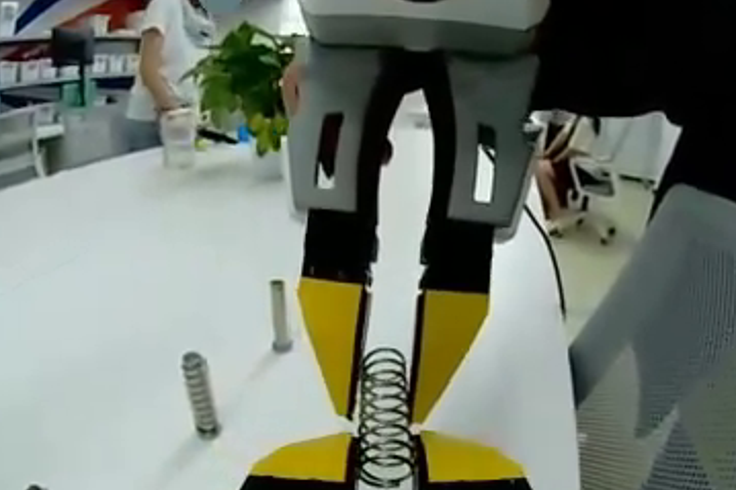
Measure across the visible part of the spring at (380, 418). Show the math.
Real span: about 1.7 cm
Edges: (357, 418), (409, 418)
Apparent span = 409 - 357 = 52 px
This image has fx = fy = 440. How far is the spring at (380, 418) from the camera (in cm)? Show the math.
Depth = focal length * real span / apparent span = 440 * 1.7 / 52 = 14.4 cm
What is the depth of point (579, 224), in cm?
336.4
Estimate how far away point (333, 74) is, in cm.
14.0
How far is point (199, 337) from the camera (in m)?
0.328
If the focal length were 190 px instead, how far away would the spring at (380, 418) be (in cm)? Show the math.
Depth = focal length * real span / apparent span = 190 * 1.7 / 52 = 6.2 cm
